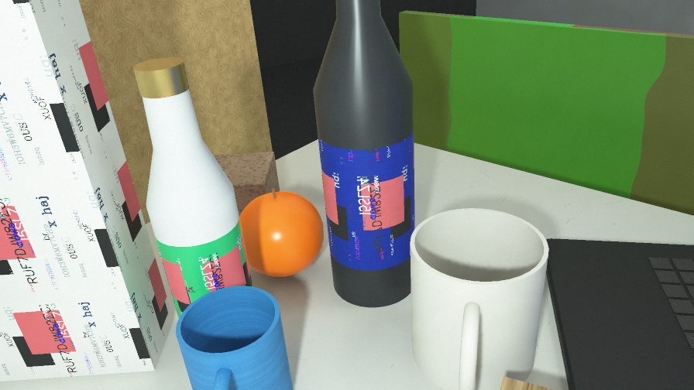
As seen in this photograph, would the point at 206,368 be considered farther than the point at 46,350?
No

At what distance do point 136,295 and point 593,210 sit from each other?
0.46 metres

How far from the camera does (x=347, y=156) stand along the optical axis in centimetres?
40.3

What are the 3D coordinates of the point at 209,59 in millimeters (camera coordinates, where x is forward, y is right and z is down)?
(867, -220, -217)

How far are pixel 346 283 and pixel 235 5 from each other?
0.59 meters

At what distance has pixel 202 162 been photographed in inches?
14.02

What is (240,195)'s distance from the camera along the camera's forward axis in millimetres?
579

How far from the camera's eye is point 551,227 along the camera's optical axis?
0.56 m

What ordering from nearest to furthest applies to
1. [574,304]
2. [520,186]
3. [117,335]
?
[117,335], [574,304], [520,186]

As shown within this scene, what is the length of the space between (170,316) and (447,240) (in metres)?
0.24

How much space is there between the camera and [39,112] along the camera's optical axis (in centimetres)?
31.9

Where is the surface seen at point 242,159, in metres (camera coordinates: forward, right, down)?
(0.629, -0.122, -0.041)

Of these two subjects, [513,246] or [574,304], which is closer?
[513,246]

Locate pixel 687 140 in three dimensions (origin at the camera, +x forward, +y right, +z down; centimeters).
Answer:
(67.8, 42.5, -6.8)

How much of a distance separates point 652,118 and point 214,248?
595 mm

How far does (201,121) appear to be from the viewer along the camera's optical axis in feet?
2.92

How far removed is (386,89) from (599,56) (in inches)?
17.91

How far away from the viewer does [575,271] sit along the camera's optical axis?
47.4 centimetres

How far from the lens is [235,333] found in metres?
0.40

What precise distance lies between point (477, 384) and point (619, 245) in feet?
0.73

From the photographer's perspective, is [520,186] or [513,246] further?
[520,186]

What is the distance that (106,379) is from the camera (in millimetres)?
419

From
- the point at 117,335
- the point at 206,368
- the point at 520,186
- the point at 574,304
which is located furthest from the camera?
the point at 520,186
